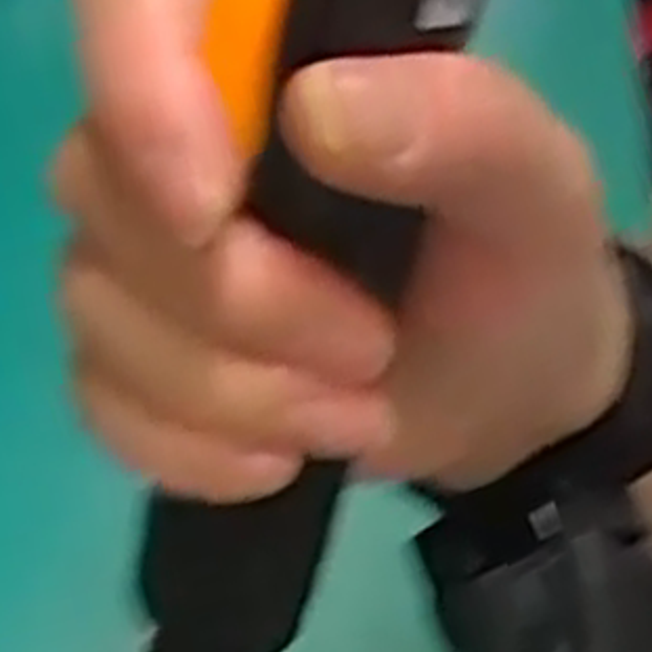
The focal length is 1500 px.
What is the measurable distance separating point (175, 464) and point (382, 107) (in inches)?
2.81

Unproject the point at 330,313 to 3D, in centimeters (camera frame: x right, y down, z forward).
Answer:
(0.1, -0.2, 21.7)

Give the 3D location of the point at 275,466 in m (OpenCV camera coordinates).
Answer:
(-0.008, 0.021, 0.230)

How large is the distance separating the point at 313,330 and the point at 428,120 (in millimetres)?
39

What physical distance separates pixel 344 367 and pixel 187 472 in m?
0.032

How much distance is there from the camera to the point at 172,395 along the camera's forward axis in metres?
0.226

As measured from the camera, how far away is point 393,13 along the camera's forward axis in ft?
0.661

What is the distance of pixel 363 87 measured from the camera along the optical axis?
7.56 inches

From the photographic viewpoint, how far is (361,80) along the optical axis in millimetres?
192

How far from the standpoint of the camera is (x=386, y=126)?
0.629ft

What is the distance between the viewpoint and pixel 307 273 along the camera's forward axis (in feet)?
0.707

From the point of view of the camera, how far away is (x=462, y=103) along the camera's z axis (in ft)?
0.646

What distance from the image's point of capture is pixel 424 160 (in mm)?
195

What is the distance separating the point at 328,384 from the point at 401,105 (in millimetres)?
47

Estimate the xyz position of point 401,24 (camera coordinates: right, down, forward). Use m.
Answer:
(0.010, -0.041, 0.203)

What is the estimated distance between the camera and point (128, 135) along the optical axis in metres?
0.194
